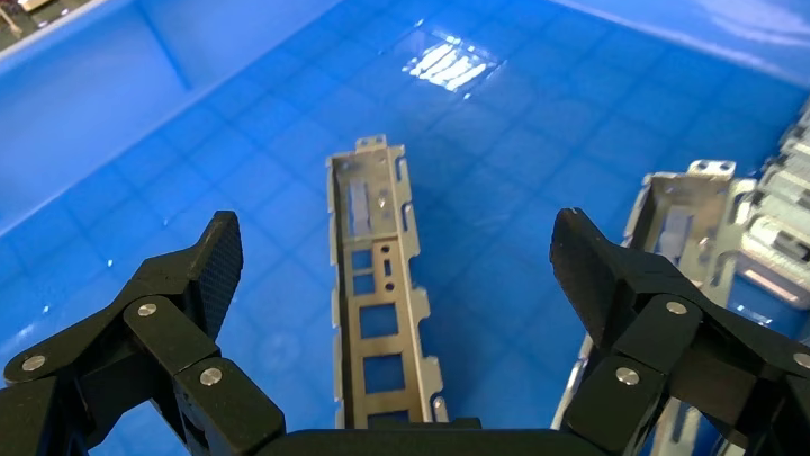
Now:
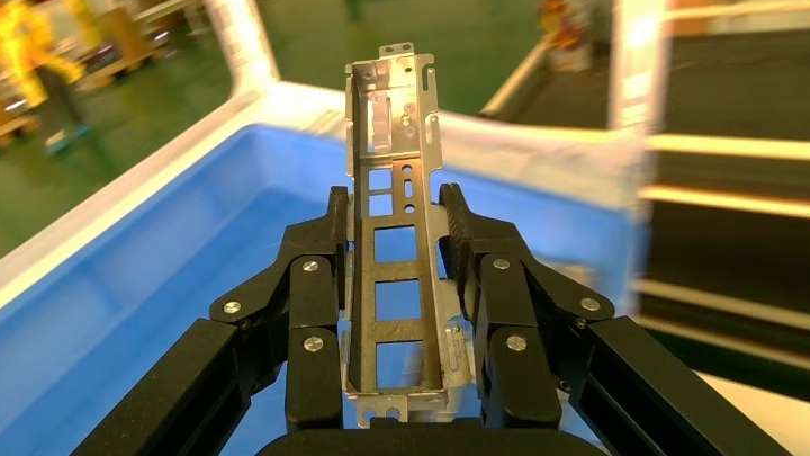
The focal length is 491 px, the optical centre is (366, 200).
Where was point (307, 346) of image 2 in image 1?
on the gripper
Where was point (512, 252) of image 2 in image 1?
on the gripper
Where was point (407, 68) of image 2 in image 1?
moved
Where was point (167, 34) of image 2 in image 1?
out of view
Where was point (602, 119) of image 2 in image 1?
out of view
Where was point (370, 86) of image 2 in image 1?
moved
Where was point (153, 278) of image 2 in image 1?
[242, 54]
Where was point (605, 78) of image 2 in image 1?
out of view
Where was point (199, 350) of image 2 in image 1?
on the gripper
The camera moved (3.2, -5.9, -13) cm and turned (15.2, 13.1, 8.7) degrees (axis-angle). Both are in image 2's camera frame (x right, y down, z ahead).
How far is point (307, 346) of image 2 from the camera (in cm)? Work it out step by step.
Same point in image 1: it moves with the camera, so can't triangulate
Depth by eye ≈ 9.4 cm
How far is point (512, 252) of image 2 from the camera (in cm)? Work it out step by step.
Same point in image 1: it moves with the camera, so can't triangulate
Depth by eye ≈ 12.5 cm
